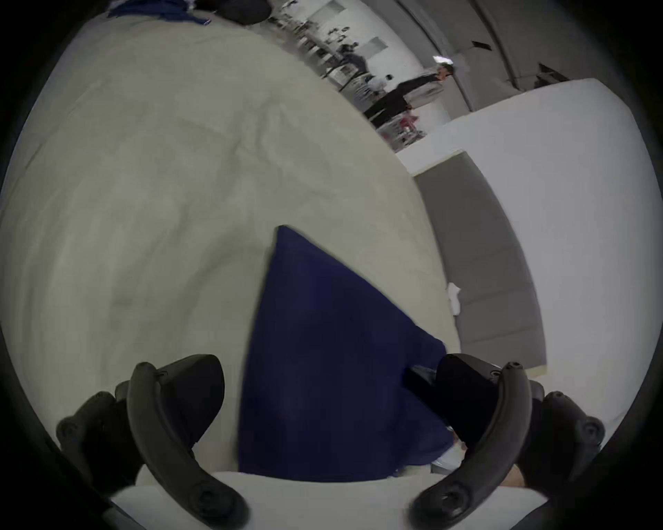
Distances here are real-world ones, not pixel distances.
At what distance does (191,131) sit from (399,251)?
40.2 cm

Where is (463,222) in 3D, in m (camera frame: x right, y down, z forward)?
(0.609, -0.200, 0.769)

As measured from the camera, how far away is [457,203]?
2.657ft

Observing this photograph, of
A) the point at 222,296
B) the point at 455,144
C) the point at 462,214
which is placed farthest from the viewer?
the point at 455,144

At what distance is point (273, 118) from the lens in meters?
0.229

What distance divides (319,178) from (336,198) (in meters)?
0.038

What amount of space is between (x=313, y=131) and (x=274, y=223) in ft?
0.785

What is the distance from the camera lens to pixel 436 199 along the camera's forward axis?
0.899 m

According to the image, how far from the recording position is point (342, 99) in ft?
1.965

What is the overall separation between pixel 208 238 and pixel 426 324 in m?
0.451

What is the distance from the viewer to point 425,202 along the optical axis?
94.7cm

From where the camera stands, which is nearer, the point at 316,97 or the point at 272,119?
the point at 272,119

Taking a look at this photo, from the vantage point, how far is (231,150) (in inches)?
6.38

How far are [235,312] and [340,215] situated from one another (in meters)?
0.193

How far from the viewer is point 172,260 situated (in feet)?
0.335

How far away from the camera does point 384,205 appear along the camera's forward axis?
42.8 centimetres

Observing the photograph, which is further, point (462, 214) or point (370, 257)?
point (462, 214)

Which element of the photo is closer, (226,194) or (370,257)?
(226,194)

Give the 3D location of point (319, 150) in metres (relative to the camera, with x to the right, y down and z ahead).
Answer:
(-0.021, -0.194, 0.293)

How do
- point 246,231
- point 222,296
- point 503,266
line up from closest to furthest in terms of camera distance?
point 222,296, point 246,231, point 503,266

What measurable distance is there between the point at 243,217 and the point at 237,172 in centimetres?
5.1

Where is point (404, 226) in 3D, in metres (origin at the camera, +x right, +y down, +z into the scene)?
(0.192, -0.106, 0.495)

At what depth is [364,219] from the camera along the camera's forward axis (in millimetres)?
321
